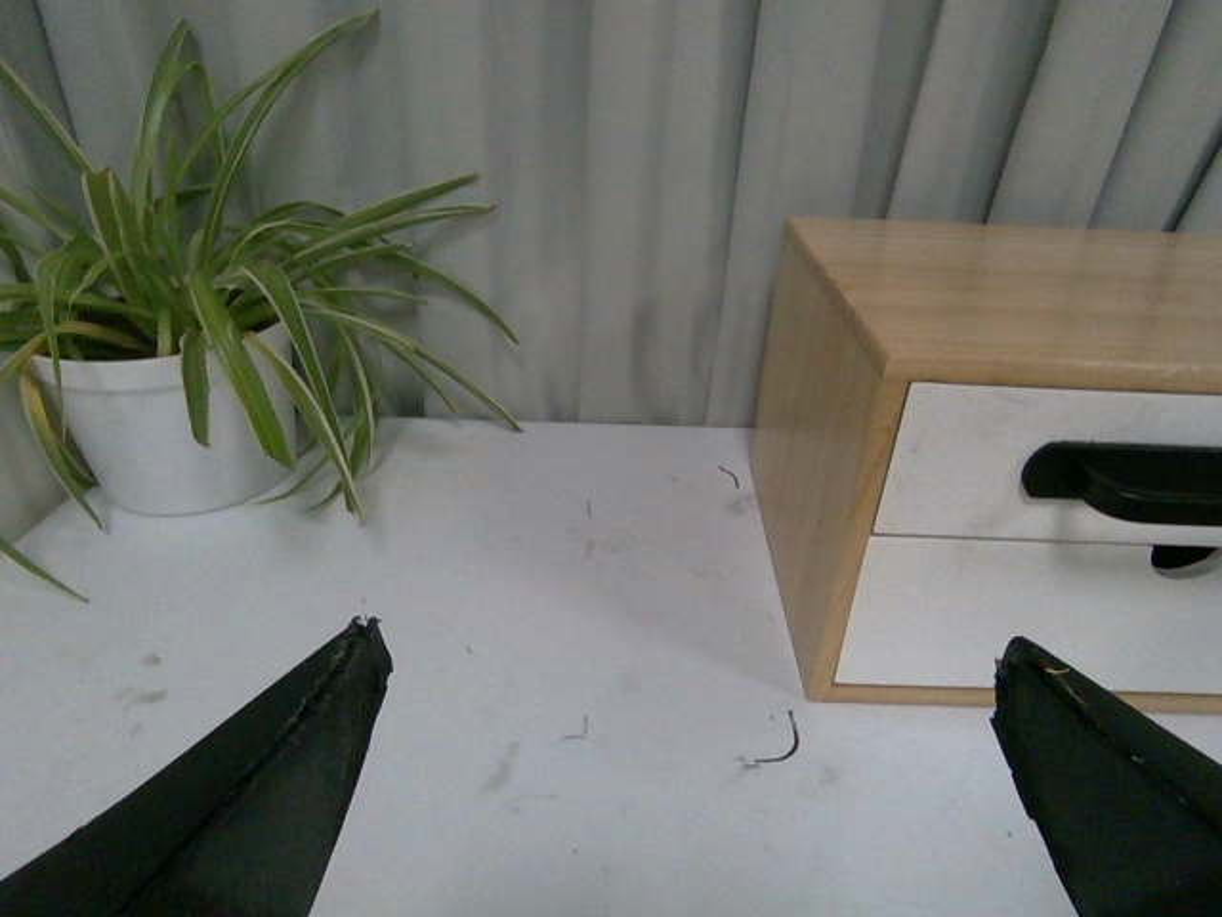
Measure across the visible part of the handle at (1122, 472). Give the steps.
Actual span ≈ 3.4 cm
Opposite edges: (1120, 518), (1124, 443)
Span in the image = √((1124 - 1120)² + (518 - 443)²) = 75 px
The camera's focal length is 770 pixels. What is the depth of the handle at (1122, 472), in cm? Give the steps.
Distance = focal length × actual span / span in the image = 770 × 3.4 / 75 = 34.9 cm
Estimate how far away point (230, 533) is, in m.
0.54
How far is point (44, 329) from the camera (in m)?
0.47
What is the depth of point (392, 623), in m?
0.47
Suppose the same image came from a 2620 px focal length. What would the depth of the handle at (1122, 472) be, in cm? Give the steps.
Distance = focal length × actual span / span in the image = 2620 × 3.4 / 75 = 118.8 cm
